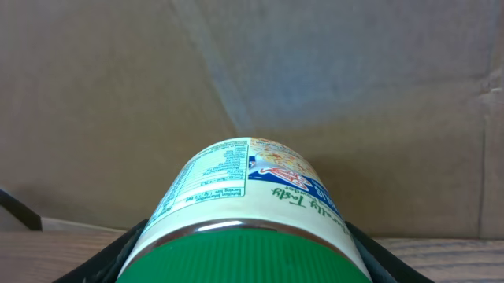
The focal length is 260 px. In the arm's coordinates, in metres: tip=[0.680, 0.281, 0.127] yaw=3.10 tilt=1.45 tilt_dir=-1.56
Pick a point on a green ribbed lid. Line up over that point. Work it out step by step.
Green ribbed lid: pixel (231, 255)
Going straight down, the gripper lands at: (249, 233)
Error right in the image ≈ 0.008 m (measured parallel to the ground, though from here the point appears left of the landing spot)
Error up in the image ≈ -0.028 m
Image right, in the arm's axes = (cos(yaw), sin(yaw)) = (cos(3.10), sin(3.10)) = (-0.999, 0.042)
Image up, in the arm's axes = (-sin(yaw), cos(yaw)) = (-0.042, -0.999)
Move = error right × image right + error up × image up = 0.008 × (-0.999, 0.042) + (-0.028) × (-0.042, -0.999) = (-0.007, 0.028) m
Target = tip + move = (0.680, 0.281) + (-0.007, 0.028) = (0.673, 0.309) m
Length of the move = √((-0.007)² + 0.028²) = 0.029 m
Lined up before the move (within 0.02 m)? 0.029 ≥ 0.02, so no
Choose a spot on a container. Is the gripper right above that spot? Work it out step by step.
Container: pixel (246, 226)
Going straight down, the gripper lands at: (249, 233)
Error right in the image ≈ 0.011 m
Error up in the image ≈ -0.020 m (measured parallel to the ground, though from here the point appears above the landing spot)
Image right, in the arm's axes = (cos(yaw), sin(yaw)) = (cos(3.10), sin(3.10)) = (-0.999, 0.042)
Image up, in the arm's axes = (-sin(yaw), cos(yaw)) = (-0.042, -0.999)
Move = error right × image right + error up × image up = 0.011 × (-0.999, 0.042) + (-0.020) × (-0.042, -0.999) = (-0.010, 0.020) m
Target = tip + move = (0.680, 0.281) + (-0.010, 0.020) = (0.670, 0.301) m
Length of the move = √((-0.010)² + 0.020²) = 0.022 m
Lined up (within 0.02 m)? 0.022 ≥ 0.02, so no
